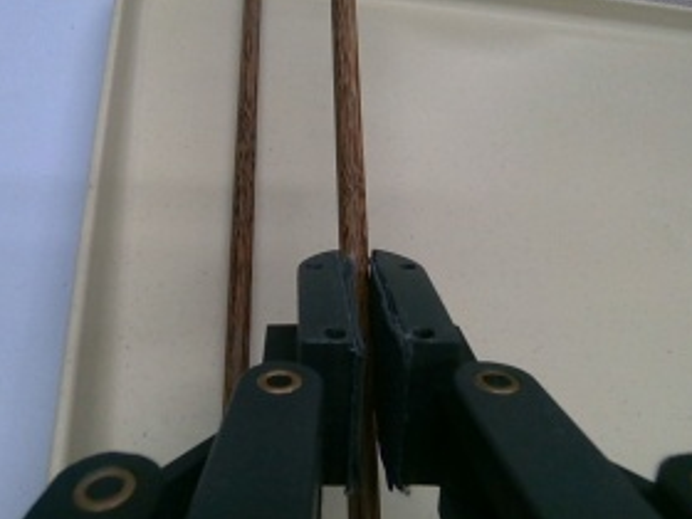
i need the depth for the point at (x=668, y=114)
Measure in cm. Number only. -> 24.5
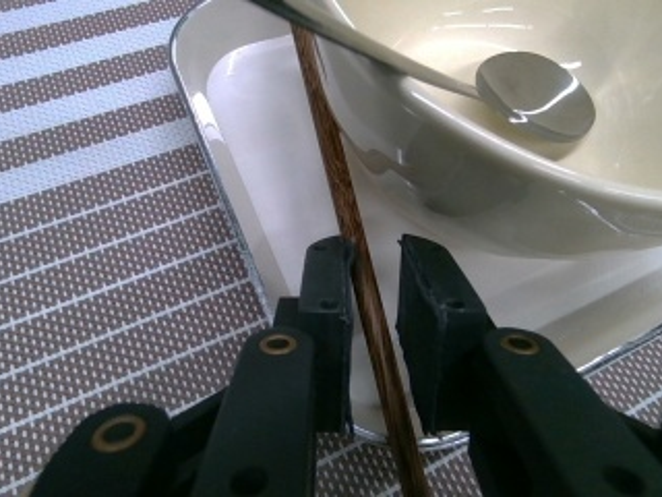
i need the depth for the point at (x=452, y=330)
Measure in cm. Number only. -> 7.4
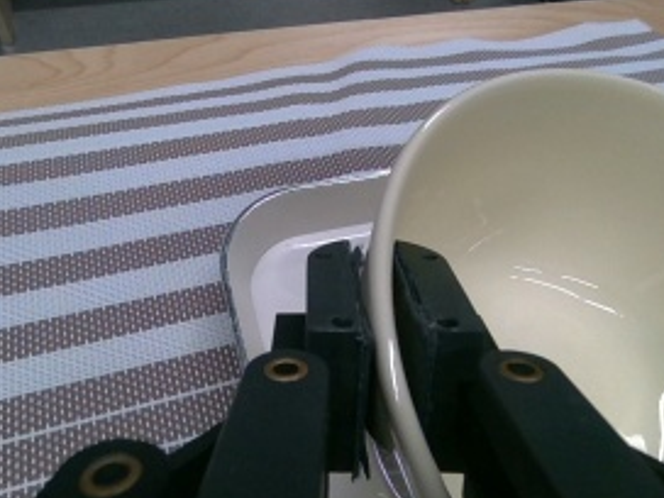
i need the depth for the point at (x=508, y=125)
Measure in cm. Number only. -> 12.3
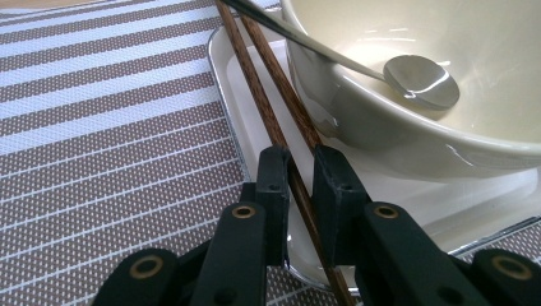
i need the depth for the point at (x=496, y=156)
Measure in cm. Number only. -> 7.1
